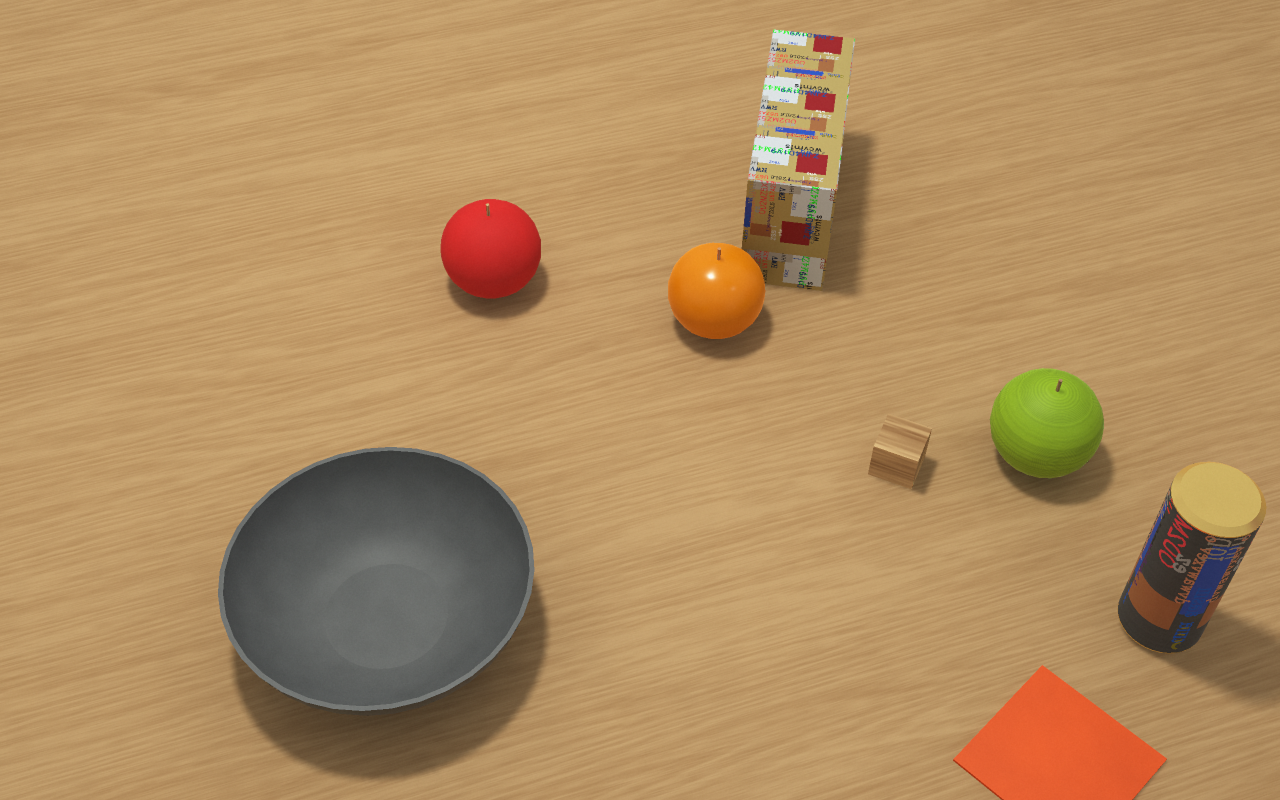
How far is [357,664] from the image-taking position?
98.0cm

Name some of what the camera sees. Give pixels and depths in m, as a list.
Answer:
- box [797, 157]: 1.133 m
- can [1190, 556]: 0.917 m

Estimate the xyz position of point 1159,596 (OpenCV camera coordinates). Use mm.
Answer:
(310, 117, 956)

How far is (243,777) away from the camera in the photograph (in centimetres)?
93.6

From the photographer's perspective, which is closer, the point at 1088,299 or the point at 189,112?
the point at 1088,299

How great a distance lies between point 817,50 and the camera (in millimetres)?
1210

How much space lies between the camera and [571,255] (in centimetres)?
121.1

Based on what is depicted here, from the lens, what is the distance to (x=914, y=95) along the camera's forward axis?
1.336 meters

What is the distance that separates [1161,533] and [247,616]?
1.784 feet

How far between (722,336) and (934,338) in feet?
0.516

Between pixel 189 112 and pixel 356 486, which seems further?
pixel 189 112

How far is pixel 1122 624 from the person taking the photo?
1.003 meters

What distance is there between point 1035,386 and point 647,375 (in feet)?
0.880

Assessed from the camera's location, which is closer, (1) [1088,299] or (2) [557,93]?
(1) [1088,299]

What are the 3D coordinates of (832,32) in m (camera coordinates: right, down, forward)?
(0.167, -0.318, 1.388)

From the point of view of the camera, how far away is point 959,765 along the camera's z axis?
0.946 m

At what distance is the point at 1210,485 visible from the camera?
91.3 centimetres

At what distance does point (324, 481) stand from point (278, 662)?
0.403 feet
